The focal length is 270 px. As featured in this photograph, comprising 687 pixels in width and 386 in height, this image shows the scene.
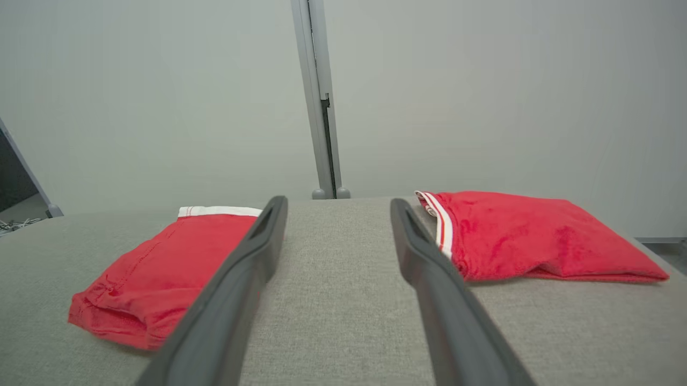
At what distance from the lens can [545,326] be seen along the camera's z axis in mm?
211

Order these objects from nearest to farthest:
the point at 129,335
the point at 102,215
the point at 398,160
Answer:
the point at 129,335
the point at 102,215
the point at 398,160

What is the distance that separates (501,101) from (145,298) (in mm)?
724

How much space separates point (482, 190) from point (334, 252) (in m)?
0.557

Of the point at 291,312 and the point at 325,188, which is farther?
the point at 325,188

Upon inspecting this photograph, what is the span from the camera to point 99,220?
483 mm

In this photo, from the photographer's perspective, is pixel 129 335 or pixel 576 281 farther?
pixel 576 281

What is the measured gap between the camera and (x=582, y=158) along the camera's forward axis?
643mm

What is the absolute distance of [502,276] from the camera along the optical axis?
0.246m

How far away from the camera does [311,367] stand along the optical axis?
0.651 ft

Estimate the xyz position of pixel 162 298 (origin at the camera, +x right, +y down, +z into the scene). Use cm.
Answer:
(-14.5, 9.0, 21.0)

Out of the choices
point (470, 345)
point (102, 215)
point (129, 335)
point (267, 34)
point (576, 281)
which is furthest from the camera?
point (267, 34)

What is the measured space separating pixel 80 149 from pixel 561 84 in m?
1.320

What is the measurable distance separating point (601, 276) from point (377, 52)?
0.547 metres

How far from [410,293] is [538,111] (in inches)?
23.68

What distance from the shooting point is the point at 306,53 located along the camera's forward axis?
1.987 ft

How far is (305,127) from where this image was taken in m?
0.682

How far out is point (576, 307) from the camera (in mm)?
222

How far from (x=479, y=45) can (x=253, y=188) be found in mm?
672

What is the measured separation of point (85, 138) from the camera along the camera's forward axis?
76.1 cm

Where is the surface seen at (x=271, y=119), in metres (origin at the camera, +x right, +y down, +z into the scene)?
(-0.179, -0.177, 0.681)

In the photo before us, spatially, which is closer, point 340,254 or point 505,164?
point 340,254

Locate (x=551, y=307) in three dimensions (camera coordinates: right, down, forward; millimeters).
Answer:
(186, 106, 225)
